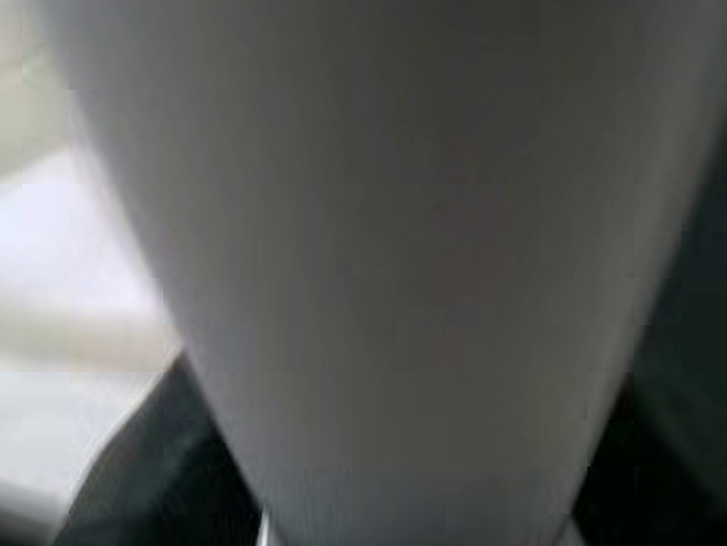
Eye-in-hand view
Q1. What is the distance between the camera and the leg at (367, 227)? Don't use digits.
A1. Four centimetres.

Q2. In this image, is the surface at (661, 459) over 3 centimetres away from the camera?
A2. Yes.

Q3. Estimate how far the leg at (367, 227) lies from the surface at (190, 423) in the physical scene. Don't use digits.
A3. Three centimetres.

